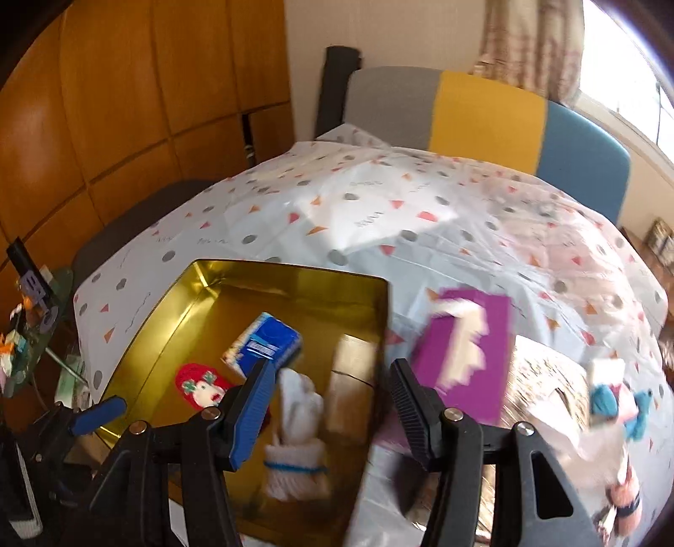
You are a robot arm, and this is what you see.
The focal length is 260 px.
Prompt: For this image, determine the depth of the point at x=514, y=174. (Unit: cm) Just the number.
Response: 59.1

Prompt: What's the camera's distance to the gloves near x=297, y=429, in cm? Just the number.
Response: 18.9

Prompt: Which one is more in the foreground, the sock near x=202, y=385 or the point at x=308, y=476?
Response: point at x=308, y=476

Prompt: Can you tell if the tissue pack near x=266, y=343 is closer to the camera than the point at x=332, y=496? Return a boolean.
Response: False

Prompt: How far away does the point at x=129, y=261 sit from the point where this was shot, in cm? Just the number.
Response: 45.4

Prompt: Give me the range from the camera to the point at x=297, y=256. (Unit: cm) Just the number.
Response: 39.5

